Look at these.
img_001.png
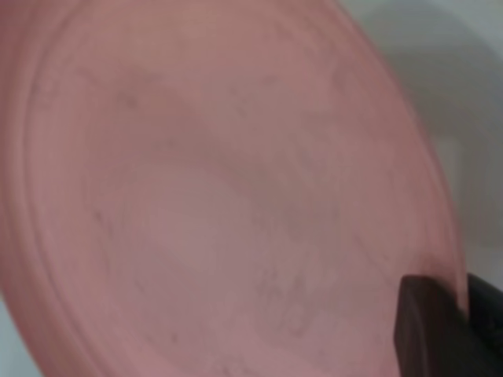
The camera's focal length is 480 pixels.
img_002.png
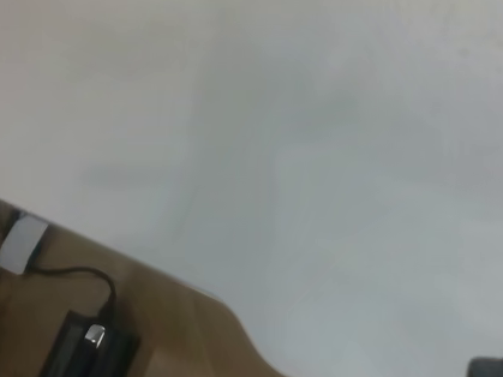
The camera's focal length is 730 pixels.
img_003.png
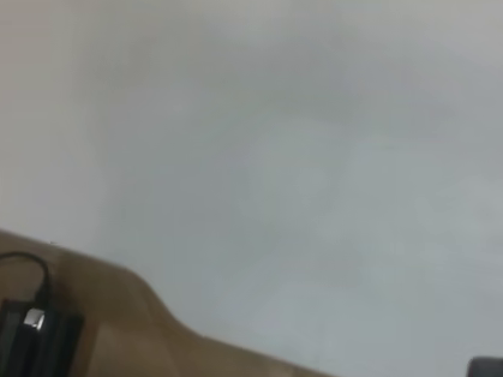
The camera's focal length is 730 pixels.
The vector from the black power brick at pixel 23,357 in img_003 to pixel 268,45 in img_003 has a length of 108.2 cm.
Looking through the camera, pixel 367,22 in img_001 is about 17.8 cm away.
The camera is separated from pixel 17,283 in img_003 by 147.1 cm.
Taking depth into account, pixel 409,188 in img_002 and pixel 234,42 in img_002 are 16.0 cm apart.
